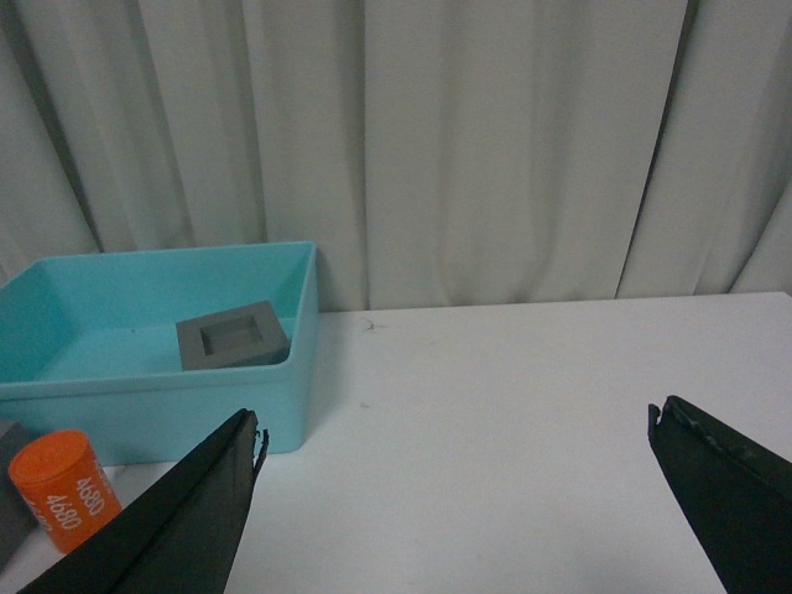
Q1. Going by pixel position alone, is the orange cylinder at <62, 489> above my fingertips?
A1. no

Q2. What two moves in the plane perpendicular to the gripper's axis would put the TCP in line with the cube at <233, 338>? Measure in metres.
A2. left by 0.162m, down by 0.189m

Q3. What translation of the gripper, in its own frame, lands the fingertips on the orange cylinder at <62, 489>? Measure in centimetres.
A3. left by 22.8cm, down by 19.7cm, forward by 13.9cm

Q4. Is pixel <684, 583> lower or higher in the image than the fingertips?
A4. lower

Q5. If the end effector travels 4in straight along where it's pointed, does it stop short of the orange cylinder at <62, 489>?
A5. yes

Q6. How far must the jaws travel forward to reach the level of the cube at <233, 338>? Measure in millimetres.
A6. 305mm

